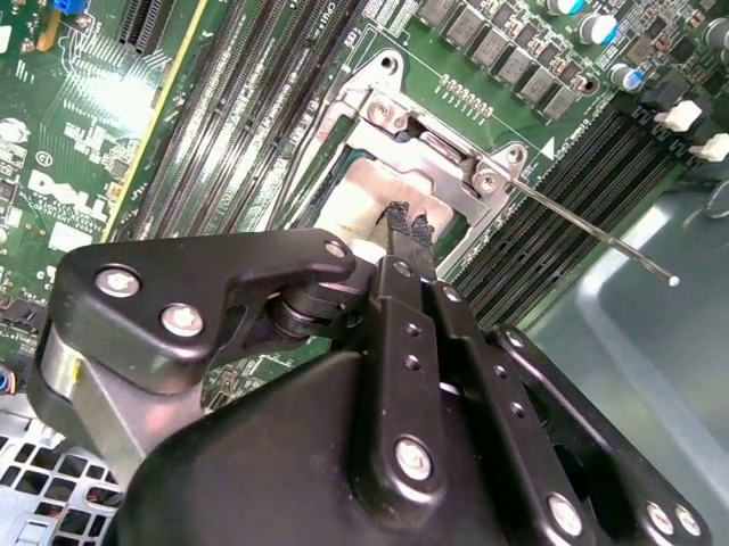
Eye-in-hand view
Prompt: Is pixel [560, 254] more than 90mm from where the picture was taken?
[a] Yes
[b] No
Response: [a]

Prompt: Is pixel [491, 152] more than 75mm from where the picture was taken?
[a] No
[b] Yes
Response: [b]

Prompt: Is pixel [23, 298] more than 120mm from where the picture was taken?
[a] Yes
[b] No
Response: [a]

